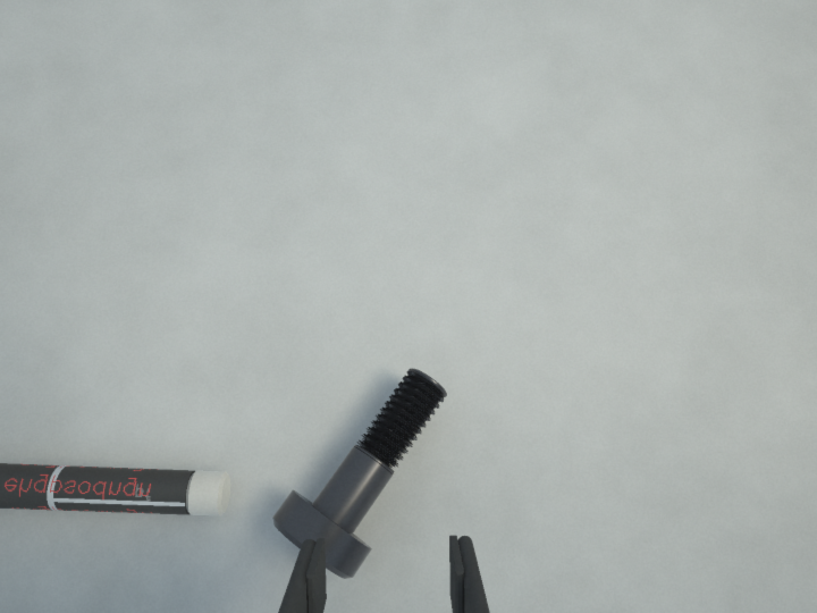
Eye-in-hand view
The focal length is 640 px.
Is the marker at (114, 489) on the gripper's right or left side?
Left
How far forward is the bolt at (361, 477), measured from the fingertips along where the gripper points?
4.9 cm
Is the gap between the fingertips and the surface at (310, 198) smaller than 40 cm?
Yes
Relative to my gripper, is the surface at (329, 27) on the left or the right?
Left
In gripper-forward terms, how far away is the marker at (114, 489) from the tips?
5.3 cm
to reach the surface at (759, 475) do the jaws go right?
Yes
